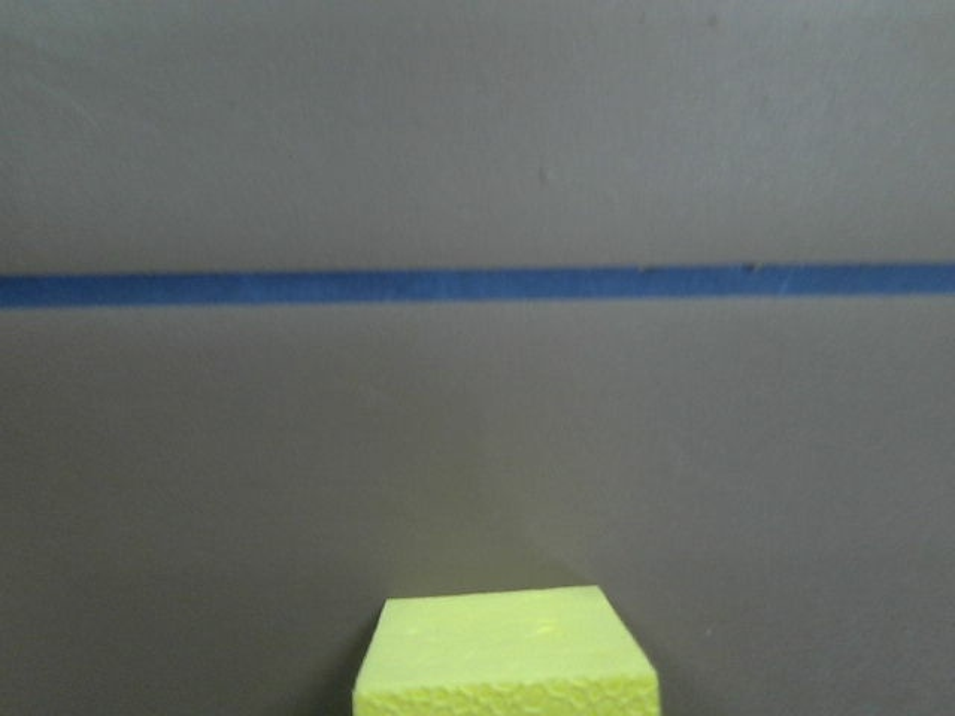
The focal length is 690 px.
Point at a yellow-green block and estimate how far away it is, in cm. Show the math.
Location: (542, 652)
Edges: (369, 651), (640, 651)
Apparent size = 640 - 369 = 271 px
Real size: about 6.1 cm
Depth = focal length * real size / apparent size = 690 * 6.1 / 271 = 15.5 cm
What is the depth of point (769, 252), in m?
0.208
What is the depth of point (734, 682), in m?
0.199
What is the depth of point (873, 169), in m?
0.210
